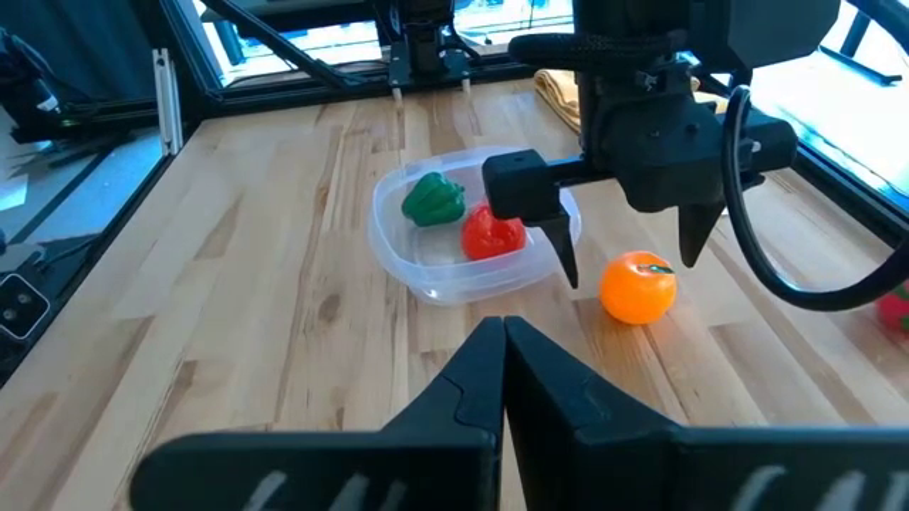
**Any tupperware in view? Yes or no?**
yes

